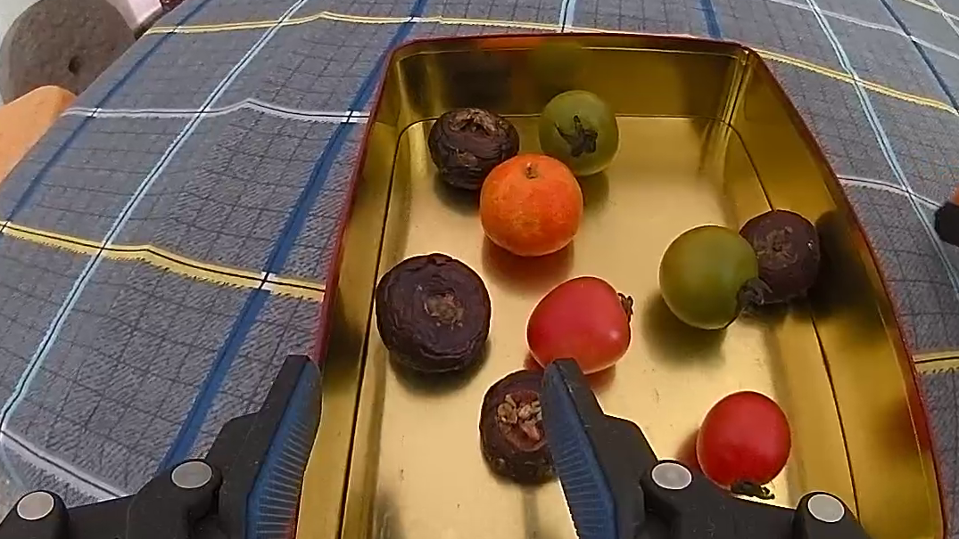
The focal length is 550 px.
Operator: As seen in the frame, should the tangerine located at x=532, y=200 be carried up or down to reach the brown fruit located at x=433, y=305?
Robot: down
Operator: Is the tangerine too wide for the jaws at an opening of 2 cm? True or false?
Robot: true
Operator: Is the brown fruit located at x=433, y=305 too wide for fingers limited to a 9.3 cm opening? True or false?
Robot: false
